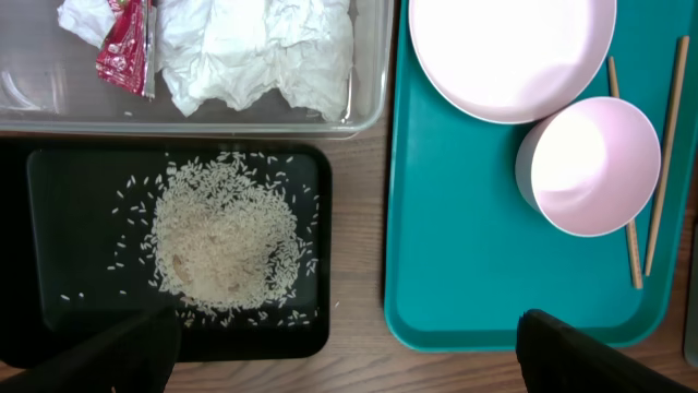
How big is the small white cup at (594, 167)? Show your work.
Physical size ≈ 11.8 cm
Edges: (547, 119), (638, 211)
Size in the image = sqrt((638 - 547)^2 + (211 - 119)^2) = 129 px
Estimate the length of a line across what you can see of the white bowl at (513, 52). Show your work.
Physical size ≈ 16.9 cm
Edges: (420, 61), (603, 61)
Size in the image = 603 - 420 = 183 px
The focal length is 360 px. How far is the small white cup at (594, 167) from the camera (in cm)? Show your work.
Distance = focal length * physical size / size in the image = 360 * 11.8 / 129 = 32.9 cm
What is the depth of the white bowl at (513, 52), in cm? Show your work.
Distance = focal length * physical size / size in the image = 360 * 16.9 / 183 = 33.2 cm
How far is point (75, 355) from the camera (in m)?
0.064
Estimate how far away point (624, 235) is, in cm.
36.7
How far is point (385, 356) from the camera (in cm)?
36.3
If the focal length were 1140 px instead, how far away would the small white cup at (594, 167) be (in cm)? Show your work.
Distance = focal length * physical size / size in the image = 1140 * 11.8 / 129 = 104.3 cm
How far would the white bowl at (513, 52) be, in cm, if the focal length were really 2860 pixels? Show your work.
Distance = focal length * physical size / size in the image = 2860 * 16.9 / 183 = 264.1 cm
